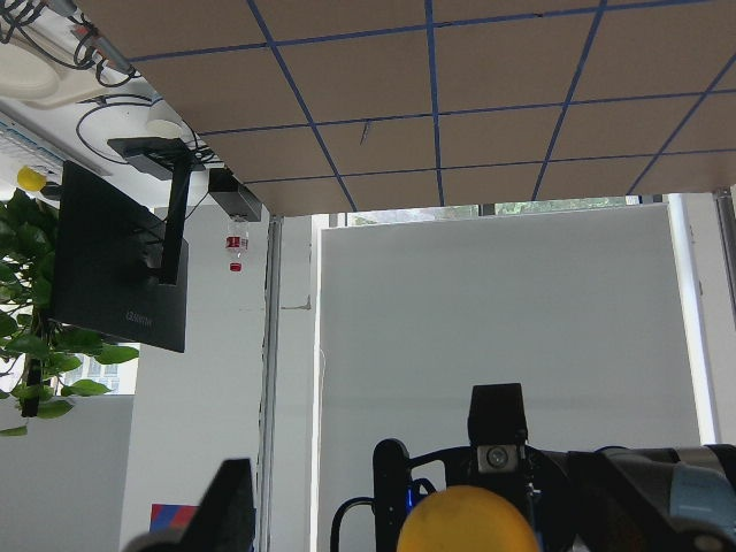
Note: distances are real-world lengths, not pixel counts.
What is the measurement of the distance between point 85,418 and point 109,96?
213.1cm

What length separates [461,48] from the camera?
32.58 inches

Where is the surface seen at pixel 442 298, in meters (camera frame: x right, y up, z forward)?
(0.343, -0.107, 2.560)

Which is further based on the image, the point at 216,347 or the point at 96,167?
the point at 216,347

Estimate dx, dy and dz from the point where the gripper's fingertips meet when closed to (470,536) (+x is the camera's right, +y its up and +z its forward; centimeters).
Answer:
(1.6, -1.5, -1.2)

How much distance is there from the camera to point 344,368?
2.559 meters

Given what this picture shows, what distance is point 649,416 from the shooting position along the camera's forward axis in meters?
2.295

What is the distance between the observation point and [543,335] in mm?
2444

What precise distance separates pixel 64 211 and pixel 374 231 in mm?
1794

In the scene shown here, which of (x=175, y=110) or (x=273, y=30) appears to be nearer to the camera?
(x=273, y=30)

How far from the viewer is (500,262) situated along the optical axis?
255.3 cm

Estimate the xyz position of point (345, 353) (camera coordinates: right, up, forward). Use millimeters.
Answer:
(-120, -373, 2574)

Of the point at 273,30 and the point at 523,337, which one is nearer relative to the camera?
the point at 273,30

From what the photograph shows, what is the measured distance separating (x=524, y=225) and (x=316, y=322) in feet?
3.632

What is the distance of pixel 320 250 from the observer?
2.716 meters

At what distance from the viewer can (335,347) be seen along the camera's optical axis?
2.588 meters

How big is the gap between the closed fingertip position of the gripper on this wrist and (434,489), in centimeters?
22.8

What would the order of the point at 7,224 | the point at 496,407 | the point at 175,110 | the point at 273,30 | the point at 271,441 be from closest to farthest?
the point at 496,407
the point at 273,30
the point at 175,110
the point at 271,441
the point at 7,224

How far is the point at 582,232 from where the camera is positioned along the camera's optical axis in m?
2.518

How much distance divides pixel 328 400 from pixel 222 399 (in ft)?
1.636

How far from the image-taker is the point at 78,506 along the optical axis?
2570mm

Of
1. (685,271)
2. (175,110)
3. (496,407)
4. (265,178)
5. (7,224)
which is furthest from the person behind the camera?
(7,224)

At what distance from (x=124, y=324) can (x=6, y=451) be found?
2166 millimetres

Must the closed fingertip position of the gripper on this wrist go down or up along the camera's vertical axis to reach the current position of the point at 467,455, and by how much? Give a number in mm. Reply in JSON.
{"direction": "down", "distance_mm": 49}

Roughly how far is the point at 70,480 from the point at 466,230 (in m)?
2.291

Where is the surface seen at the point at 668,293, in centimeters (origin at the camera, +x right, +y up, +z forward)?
(133.8, -8.0, 239.6)

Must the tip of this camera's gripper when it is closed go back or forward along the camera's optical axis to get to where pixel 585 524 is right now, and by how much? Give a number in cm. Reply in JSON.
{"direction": "back", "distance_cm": 2.1}
